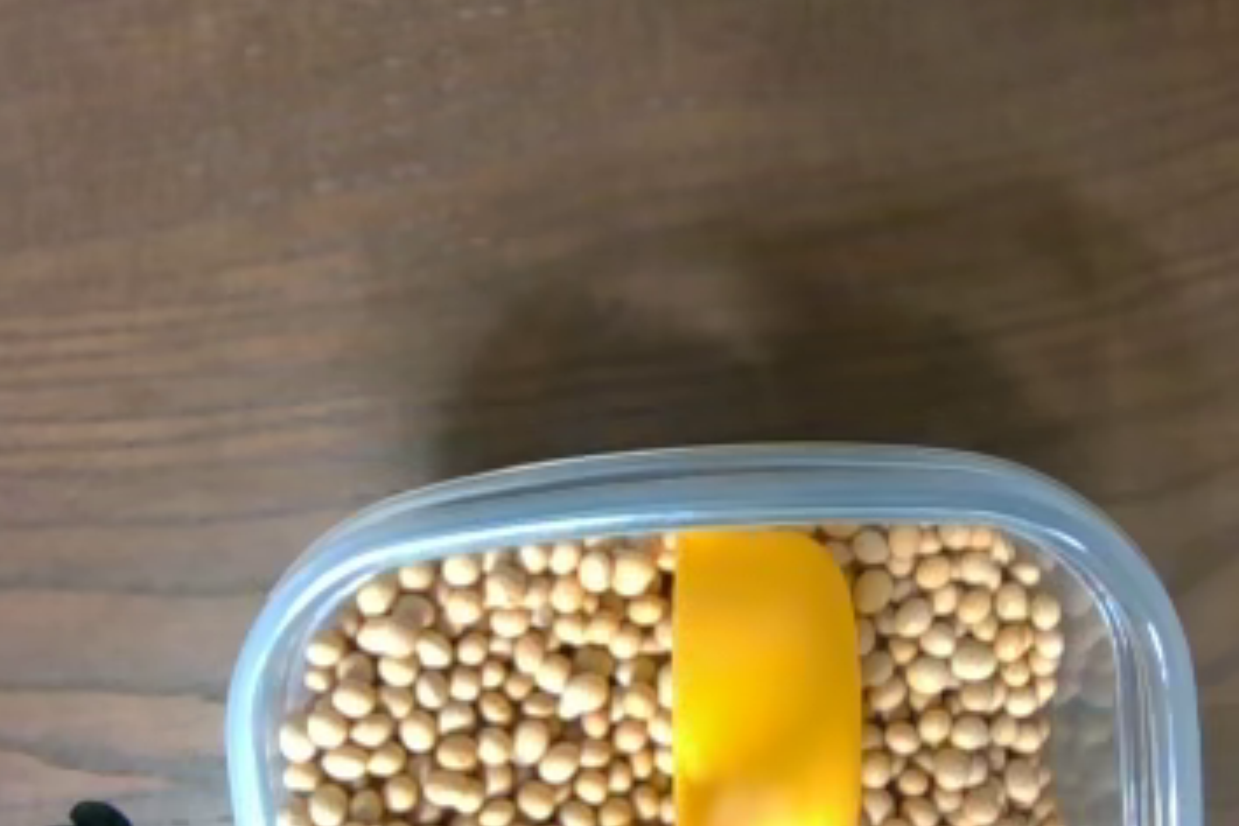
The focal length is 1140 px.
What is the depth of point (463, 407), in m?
0.254
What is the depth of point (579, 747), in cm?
20.3
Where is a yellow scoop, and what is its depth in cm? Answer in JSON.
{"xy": [761, 705], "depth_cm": 19.5}
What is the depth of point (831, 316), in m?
0.248
